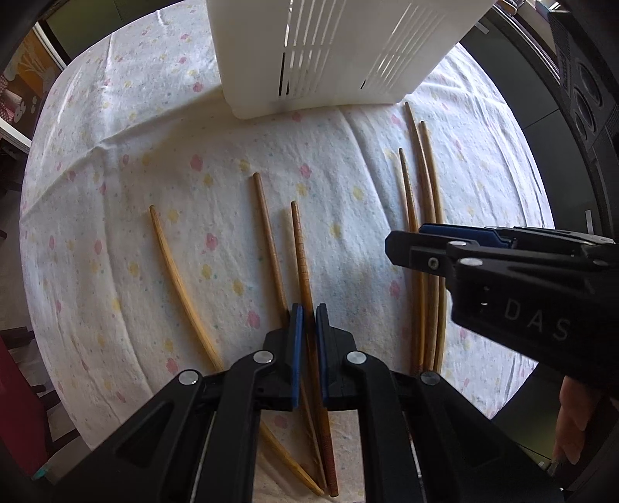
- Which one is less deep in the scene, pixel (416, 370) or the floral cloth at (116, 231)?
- The floral cloth at (116, 231), I think.
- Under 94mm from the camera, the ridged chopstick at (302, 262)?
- no
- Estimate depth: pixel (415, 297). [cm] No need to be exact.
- About 14cm.
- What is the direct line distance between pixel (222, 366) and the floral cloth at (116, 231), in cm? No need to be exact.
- Around 11cm.
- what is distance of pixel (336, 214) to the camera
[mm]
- I'd estimate 138mm.
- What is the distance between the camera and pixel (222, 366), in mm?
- The depth is 119mm.
